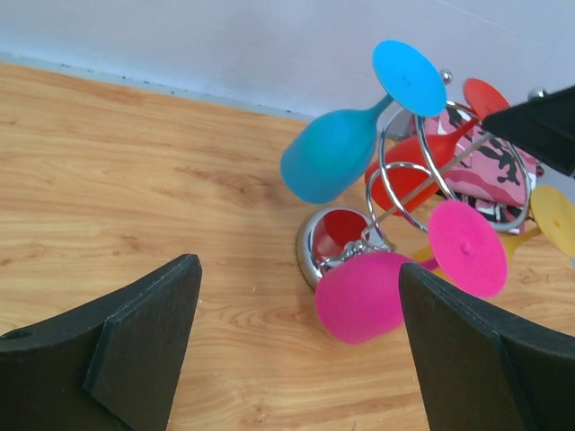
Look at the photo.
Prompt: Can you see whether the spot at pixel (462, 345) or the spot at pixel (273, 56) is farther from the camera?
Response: spot at pixel (273, 56)

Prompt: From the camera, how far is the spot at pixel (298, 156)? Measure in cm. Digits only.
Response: 39.1

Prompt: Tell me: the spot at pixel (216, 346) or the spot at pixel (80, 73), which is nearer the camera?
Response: spot at pixel (216, 346)

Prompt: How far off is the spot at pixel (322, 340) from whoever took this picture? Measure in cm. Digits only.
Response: 45.6

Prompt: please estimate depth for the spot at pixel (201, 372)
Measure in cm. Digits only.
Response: 38.8

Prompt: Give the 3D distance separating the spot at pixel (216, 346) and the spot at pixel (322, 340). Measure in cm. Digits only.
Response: 12.5

